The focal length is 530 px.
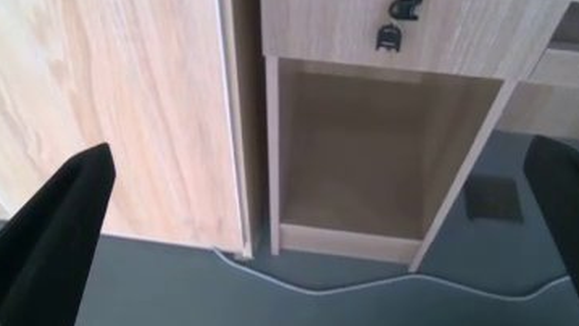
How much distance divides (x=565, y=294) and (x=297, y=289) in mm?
534

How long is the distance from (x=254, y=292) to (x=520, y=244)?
0.57 metres

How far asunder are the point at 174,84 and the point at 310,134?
0.52 m

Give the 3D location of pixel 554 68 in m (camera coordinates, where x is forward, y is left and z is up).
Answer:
(0.598, -0.283, 0.100)

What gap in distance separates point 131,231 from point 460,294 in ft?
2.16

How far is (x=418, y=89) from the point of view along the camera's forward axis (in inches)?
48.55

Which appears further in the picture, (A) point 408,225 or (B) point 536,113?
(B) point 536,113

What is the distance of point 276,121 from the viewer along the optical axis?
75.4cm

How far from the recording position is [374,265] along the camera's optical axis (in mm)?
1126

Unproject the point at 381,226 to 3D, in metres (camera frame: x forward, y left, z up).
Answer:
(1.025, -0.172, -0.120)

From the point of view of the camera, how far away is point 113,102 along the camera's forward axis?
71.3cm

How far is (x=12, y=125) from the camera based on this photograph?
78.2cm

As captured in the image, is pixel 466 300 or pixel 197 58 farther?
pixel 466 300

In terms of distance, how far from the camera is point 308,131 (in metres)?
1.15

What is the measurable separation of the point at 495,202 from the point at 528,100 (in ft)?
0.78

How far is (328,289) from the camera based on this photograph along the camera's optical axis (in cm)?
109.4

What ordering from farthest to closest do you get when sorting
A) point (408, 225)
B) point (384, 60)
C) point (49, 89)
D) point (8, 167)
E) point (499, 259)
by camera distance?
1. point (499, 259)
2. point (408, 225)
3. point (8, 167)
4. point (49, 89)
5. point (384, 60)

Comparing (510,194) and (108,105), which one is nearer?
(108,105)

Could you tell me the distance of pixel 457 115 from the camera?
860 millimetres

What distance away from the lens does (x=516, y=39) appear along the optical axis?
1.871 ft

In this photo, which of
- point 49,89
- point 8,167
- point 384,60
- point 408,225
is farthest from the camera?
point 408,225

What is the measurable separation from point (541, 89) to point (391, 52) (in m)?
0.74

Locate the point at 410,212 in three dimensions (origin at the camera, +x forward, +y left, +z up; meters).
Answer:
(1.047, -0.230, -0.094)
